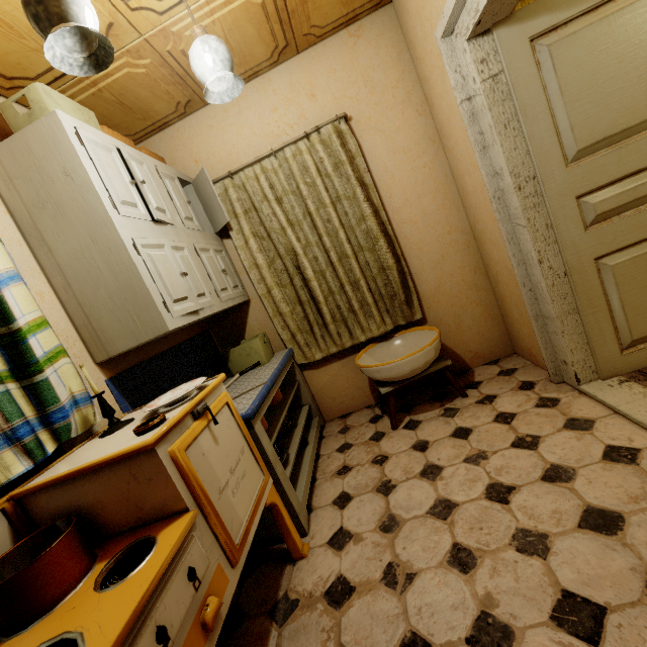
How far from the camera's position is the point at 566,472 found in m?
1.53

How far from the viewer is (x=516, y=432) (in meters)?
1.92

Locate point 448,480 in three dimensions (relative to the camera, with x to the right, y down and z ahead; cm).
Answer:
(69, 87, 178)

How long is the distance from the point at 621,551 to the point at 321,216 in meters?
2.51

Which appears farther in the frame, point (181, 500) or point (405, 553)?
point (405, 553)

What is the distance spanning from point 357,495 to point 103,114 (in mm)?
3076

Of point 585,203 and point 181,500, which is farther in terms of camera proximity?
point 585,203

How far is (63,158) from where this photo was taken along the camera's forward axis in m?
1.51

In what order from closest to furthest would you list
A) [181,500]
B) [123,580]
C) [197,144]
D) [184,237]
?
[123,580]
[181,500]
[184,237]
[197,144]

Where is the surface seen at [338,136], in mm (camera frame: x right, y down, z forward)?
(113, -1435, 2488)

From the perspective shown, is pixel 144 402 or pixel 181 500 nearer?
pixel 181 500

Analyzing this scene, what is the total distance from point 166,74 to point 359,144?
4.69ft

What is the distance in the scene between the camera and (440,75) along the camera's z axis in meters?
2.15

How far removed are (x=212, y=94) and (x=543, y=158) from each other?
5.77 ft

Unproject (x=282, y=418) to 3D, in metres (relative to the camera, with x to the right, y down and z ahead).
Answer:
(-0.28, 0.65, 2.22)

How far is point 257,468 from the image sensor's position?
1.57 meters

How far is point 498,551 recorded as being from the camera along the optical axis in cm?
132

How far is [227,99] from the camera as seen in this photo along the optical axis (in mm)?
1621

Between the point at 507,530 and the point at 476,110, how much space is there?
7.16 feet

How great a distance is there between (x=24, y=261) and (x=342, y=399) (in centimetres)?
243

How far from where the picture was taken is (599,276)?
1879 mm

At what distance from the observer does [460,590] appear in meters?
1.24

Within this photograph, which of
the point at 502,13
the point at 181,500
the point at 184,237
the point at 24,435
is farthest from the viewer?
the point at 184,237
